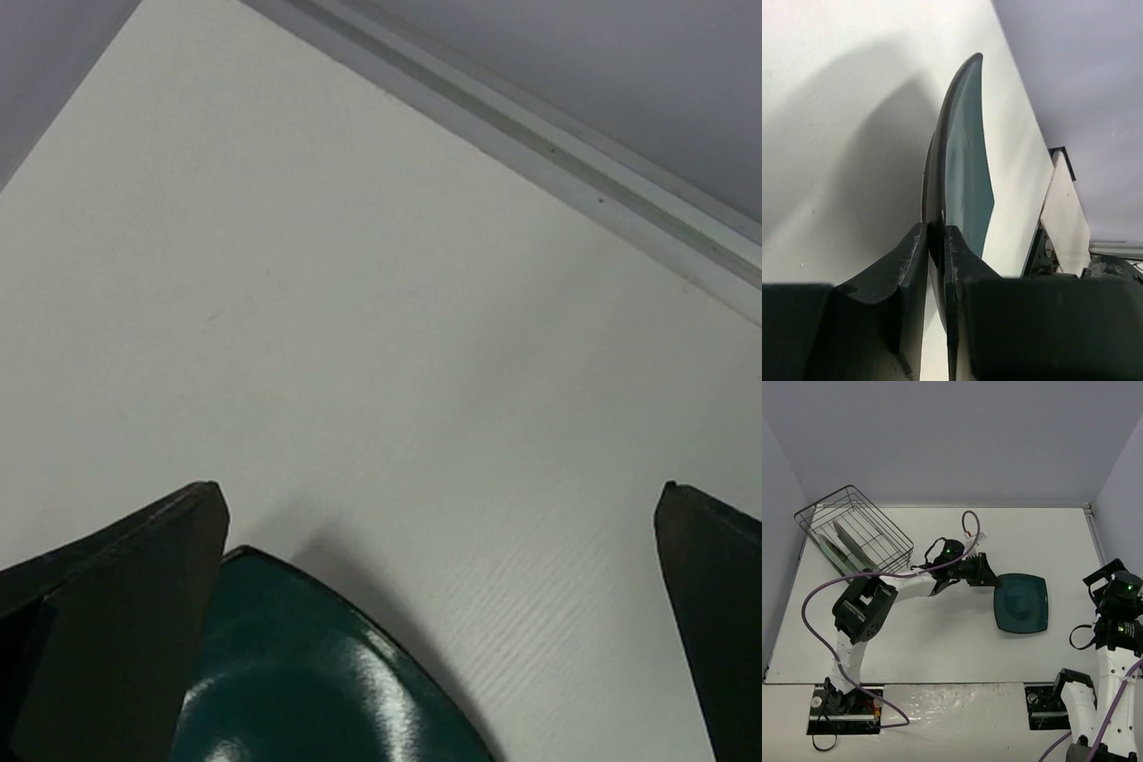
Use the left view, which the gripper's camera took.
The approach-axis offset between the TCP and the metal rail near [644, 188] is 10.2 in.
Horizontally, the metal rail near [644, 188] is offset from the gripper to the right.
